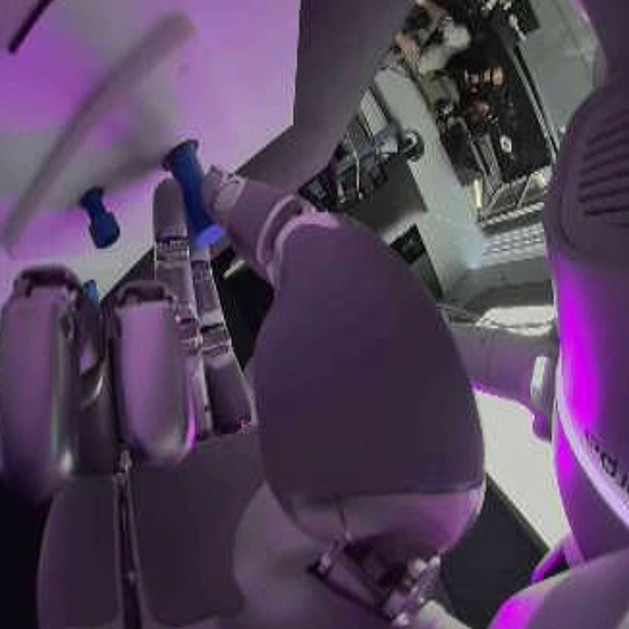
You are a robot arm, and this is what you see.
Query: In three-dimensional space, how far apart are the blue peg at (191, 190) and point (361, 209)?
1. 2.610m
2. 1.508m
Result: 2.
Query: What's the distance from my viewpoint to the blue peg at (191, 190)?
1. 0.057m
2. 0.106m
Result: 2.
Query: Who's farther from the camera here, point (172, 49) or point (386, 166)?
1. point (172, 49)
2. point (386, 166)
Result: 2.
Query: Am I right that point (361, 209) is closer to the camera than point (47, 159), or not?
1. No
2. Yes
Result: 1.
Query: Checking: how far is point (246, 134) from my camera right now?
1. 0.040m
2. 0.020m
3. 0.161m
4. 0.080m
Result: 3.
